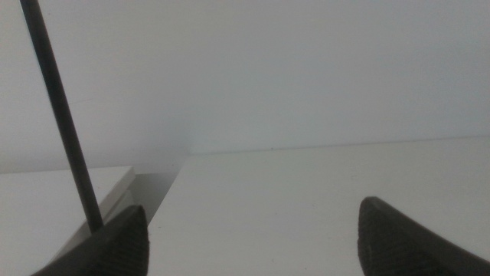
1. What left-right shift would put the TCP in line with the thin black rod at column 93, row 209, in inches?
left by 8.5
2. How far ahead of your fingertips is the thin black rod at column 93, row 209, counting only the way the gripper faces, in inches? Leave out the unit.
12.4
